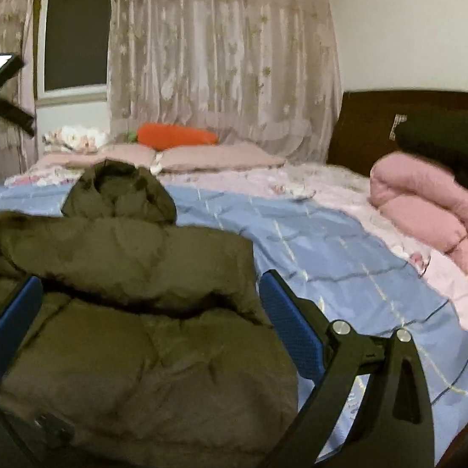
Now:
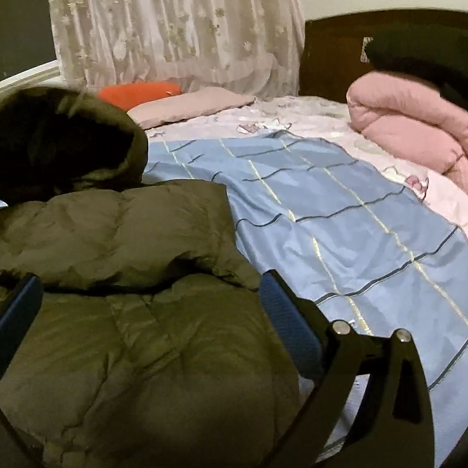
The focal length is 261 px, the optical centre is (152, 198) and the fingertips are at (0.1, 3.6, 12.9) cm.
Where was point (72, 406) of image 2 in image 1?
[110, 396]
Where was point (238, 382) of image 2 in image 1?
[252, 393]
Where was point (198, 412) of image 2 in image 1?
[218, 411]
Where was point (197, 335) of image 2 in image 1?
[222, 354]
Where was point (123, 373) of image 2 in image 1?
[157, 375]
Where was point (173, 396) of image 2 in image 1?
[199, 396]
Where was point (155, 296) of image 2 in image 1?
[184, 320]
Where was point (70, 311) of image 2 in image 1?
[108, 320]
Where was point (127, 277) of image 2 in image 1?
[166, 300]
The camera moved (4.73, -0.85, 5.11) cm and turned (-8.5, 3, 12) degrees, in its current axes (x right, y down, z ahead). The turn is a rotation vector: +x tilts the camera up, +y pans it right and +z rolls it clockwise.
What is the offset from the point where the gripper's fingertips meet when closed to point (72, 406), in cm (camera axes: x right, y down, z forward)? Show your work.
Same point in image 1: (110, 396)
Lens distortion: too large to triangulate
Estimated depth ≈ 14.1 cm
Right of the camera ≈ -6.0 cm
Down from the camera ≈ 15.5 cm
From the fingertips = (right, down, depth) − fingertips = (-6.0, 15.5, 14.1) − (0.1, 3.6, 12.9) = (-6.1, 11.9, 1.2) cm
If I closed now, would that point be between the fingertips? no
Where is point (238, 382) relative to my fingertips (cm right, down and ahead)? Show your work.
Same point in image 1: (252, 393)
Lens distortion: too large to triangulate
Estimated depth ≈ 13.0 cm
Right of the camera ≈ 5.5 cm
Down from the camera ≈ 11.8 cm
From the fingertips = (right, down, depth) − fingertips = (5.5, 11.8, 13.0) − (0.1, 3.6, 12.9) = (5.4, 8.2, 0.1) cm
If I closed now, would that point be between the fingertips? no
